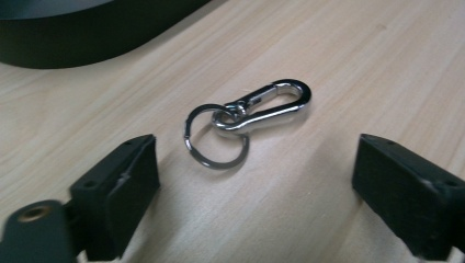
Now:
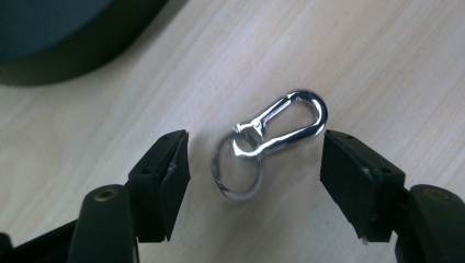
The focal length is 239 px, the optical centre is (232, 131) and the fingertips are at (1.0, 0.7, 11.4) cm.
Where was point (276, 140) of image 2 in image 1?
[259, 117]
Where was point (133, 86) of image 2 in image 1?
[132, 73]
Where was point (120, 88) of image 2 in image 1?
[120, 74]
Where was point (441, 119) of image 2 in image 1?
[428, 118]
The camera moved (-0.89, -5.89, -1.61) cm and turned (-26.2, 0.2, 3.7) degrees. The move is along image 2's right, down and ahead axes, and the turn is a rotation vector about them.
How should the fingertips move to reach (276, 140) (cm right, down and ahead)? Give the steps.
Same point in image 1: (259, 117)
Lens distortion: small
Without the rotation = (259, 117) rotated by (26.2, -0.2, -3.7) degrees = (257, -7)
Disparity in y = -7 - 140 = -147 px
Pixels from centre = -7 - 131 = -138 px
Depth = (focal length * move down - pixels from centre * move ahead) / disparity = (239 * (-5.89) - (-138) * (-1.61)) / (-147) = (-1407.71 - 222.18) / (-147) = -1629.89 / (-147) = 11.1 cm
Right of the camera = (x - centre x) * depth / focal length = (276 - 232) * 11.1 / 239 = 2.0 cm
Down from the camera = (y - centre y) * depth / focal length = (140 - 131) * 11.1 / 239 = 0.4 cm
Offset = (right, down, depth) - fingertips = (2.0, 0.4, 11.1) - (1.0, 0.7, 11.4) = (1.0, -0.3, -0.3) cm
Is that point where the fingertips would close? yes
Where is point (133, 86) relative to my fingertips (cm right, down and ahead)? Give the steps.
Same point in image 1: (132, 73)
Lens distortion: small
Without the rotation = (132, 73) rotated by (26.2, -0.2, -3.7) degrees = (97, -59)
Disparity in y = -59 - 86 = -145 px
Pixels from centre = -59 - 131 = -190 px
Depth = (focal length * move down - pixels from centre * move ahead) / disparity = (239 * (-5.89) - (-190) * (-1.61)) / (-145) = (-1407.71 - 305.9) / (-145) = -1713.61 / (-145) = 11.8 cm
Right of the camera = (x - centre x) * depth / focal length = (133 - 232) * 11.8 / 239 = -4.9 cm
Down from the camera = (y - centre y) * depth / focal length = (86 - 131) * 11.8 / 239 = -2.2 cm
Offset = (right, down, depth) - fingertips = (-4.9, -2.2, 11.8) - (1.0, 0.7, 11.4) = (-5.9, -2.9, 0.4) cm
Is that point where the fingertips would close? no
